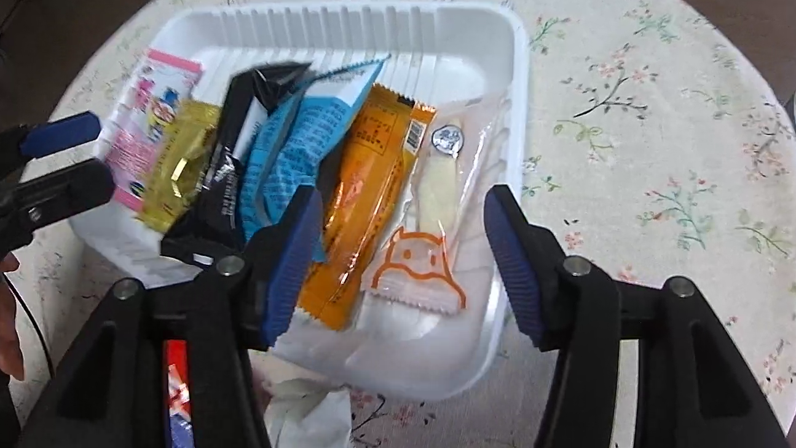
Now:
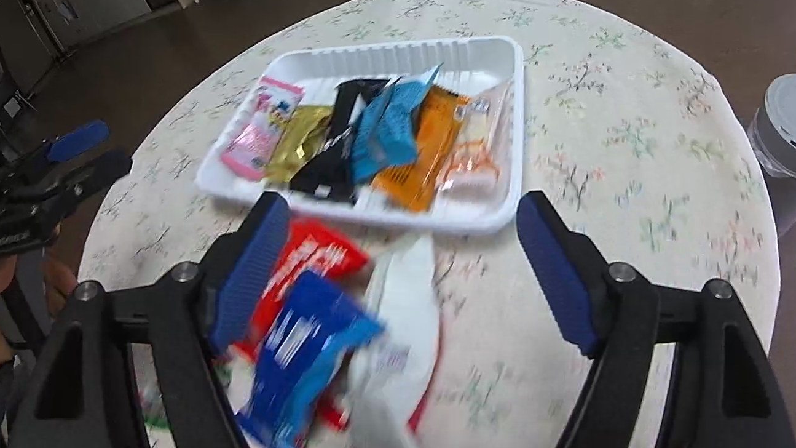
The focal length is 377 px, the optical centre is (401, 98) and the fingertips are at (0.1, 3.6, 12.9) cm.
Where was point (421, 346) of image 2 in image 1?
out of view
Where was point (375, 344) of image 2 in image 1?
out of view
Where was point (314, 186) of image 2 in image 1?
[189, 254]
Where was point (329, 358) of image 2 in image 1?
out of view
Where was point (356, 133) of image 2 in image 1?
[245, 172]
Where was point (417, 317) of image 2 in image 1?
out of view
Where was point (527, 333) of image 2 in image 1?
out of view
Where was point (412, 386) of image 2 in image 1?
out of view
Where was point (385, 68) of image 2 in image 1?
[309, 41]
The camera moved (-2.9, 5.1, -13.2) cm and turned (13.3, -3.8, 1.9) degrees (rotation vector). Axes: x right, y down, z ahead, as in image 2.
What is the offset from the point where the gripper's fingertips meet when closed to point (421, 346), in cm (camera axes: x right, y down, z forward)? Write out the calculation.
In image 1: out of view, so can't triangulate
Estimated depth ~ 16.8 cm
Right of the camera ~ 1.1 cm
Down from the camera ~ 13.1 cm
From the fingertips = (right, down, depth) - fingertips = (1.1, 13.1, 16.8) - (0.1, 3.6, 12.9) = (1.0, 9.5, 3.9) cm
Would closing now pinch that exact spot? no
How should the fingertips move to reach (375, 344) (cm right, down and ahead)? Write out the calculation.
In image 1: out of view, so can't triangulate
Estimated depth ~ 16.3 cm
Right of the camera ~ -1.3 cm
Down from the camera ~ 12.6 cm
From the fingertips = (right, down, depth) - fingertips = (-1.3, 12.6, 16.3) - (0.1, 3.6, 12.9) = (-1.4, 9.0, 3.4) cm
Would closing now pinch that exact spot? no
